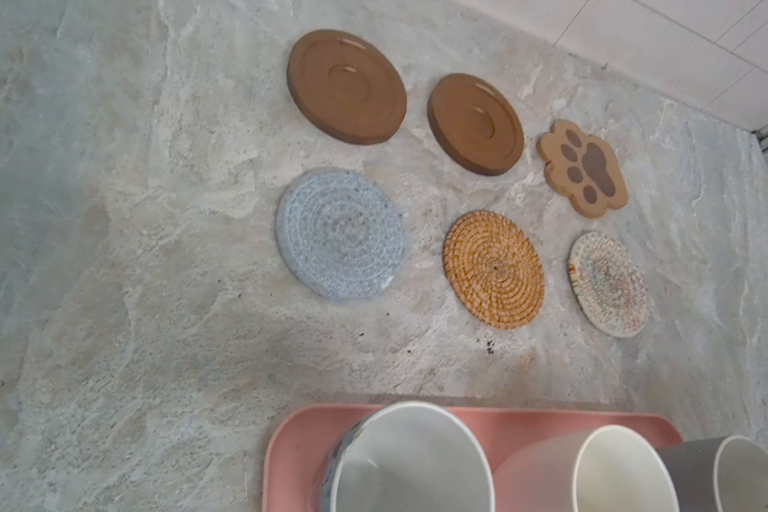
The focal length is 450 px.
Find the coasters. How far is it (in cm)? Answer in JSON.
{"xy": [494, 267], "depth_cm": 41.2}
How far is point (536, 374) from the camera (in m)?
0.40
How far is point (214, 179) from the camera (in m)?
0.33
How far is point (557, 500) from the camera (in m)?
0.26
